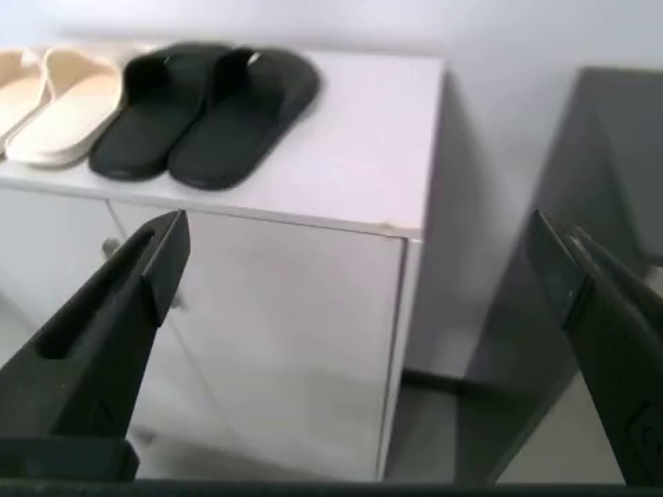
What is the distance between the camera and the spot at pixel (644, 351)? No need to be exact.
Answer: 3 inches
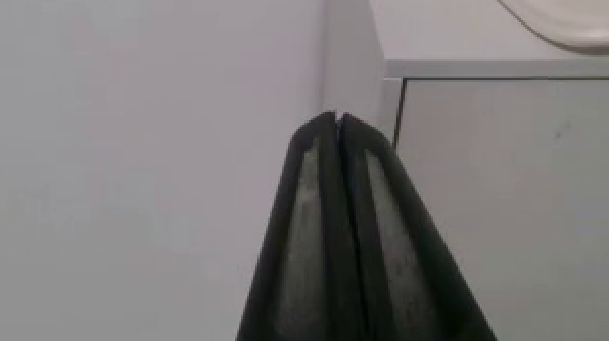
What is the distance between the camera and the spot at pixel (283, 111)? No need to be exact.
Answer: 28 inches
